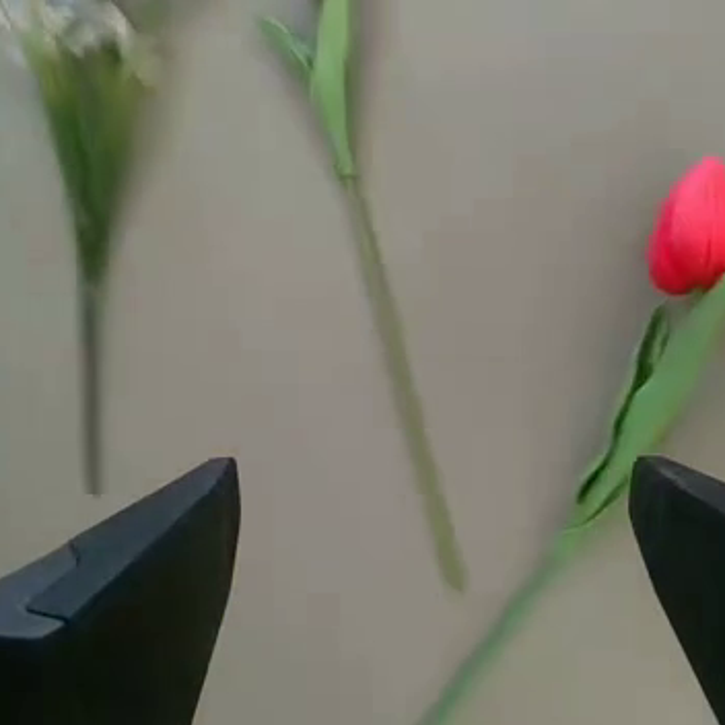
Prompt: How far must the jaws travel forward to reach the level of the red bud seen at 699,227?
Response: 123 millimetres

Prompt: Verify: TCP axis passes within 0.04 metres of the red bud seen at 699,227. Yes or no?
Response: no

